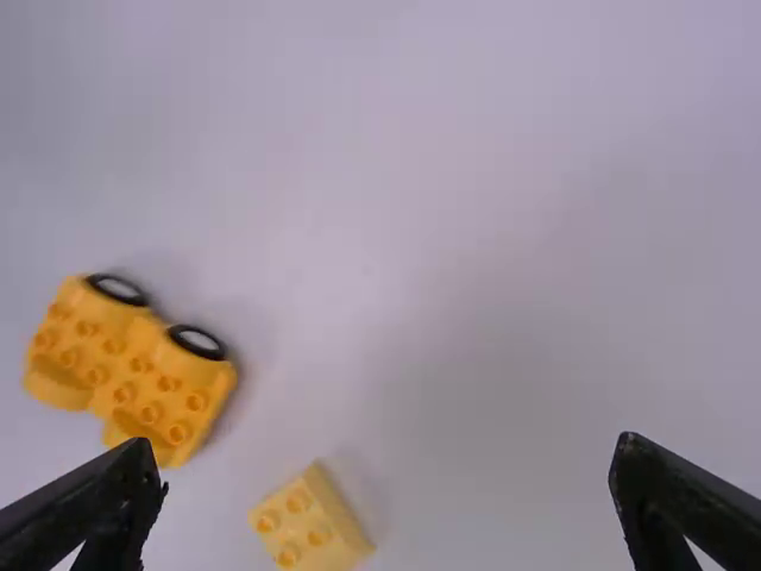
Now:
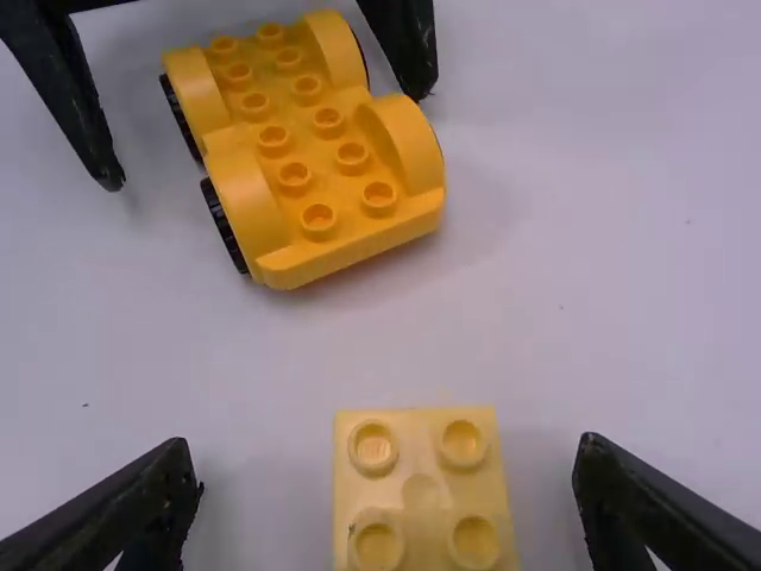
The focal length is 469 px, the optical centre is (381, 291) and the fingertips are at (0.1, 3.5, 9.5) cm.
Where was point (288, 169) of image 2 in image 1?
[144, 417]
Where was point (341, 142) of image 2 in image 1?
[156, 379]
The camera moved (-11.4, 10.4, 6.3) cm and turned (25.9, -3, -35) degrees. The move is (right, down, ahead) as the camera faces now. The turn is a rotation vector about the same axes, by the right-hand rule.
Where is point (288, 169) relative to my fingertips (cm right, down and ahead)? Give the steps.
In image 1: (144, 417)
Lens distortion: small
With the camera's turn undone = (144, 417) rotated by (-25.9, 3, 35) degrees = (37, 474)
Disparity in y = 474 − 169 = 305 px
Pixels from centre = 474 − 291 = 183 px
Depth = (focal length × move down − pixels from centre × move ahead) ÷ disparity = (469 × 10.4 − 183 × 6.3) ÷ 305 = (4877.6 − 1152.9) ÷ 305 = 3724.7 ÷ 305 = 12.2 cm
Right of the camera = (x − centre x) × depth ÷ focal length = (288 − 381) × 12.2 ÷ 469 = -2.4 cm
Down from the camera = (y − centre y) × depth ÷ focal length = (169 − 291) × 12.2 ÷ 469 = -3.2 cm
Offset = (right, down, depth) − fingertips = (-2.4, -3.2, 12.2) − (0.1, 3.5, 9.5) = (-2.5, -6.7, 2.7) cm
Would closing now pinch that exact spot? no
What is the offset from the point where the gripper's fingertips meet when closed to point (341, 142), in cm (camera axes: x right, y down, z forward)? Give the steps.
In image 1: (156, 379)
Lens distortion: small
With the camera's turn undone = (156, 379) rotated by (-25.9, 3, 35) degrees = (81, 445)
Disparity in y = 445 − 142 = 303 px
Pixels from centre = 445 − 291 = 154 px
Depth = (focal length × move down − pixels from centre × move ahead) ÷ disparity = (469 × 10.4 − 154 × 6.3) ÷ 303 = (4877.6 − 970.2) ÷ 303 = 3907.4 ÷ 303 = 12.9 cm
Right of the camera = (x − centre x) × depth ÷ focal length = (341 − 381) × 12.9 ÷ 469 = -1.1 cm
Down from the camera = (y − centre y) × depth ÷ focal length = (142 − 291) × 12.9 ÷ 469 = -4.1 cm
Offset = (right, down, depth) − fingertips = (-1.1, -4.1, 12.9) − (0.1, 3.5, 9.5) = (-1.2, -7.6, 3.4) cm
Would closing now pinch that exact spot? no
